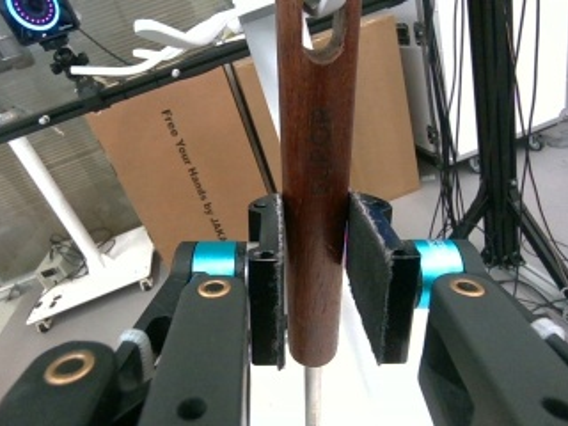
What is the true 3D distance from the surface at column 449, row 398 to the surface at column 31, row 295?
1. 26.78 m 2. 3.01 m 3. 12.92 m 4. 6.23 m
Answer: 2
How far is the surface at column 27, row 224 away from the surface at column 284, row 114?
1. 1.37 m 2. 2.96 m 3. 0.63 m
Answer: 2
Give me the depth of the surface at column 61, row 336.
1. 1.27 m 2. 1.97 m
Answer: 2
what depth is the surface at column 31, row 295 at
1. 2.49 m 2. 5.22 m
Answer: 1
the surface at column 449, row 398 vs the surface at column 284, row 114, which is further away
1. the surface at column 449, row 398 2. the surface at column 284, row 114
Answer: 2
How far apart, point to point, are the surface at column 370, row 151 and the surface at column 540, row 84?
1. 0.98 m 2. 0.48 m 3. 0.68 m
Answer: 1
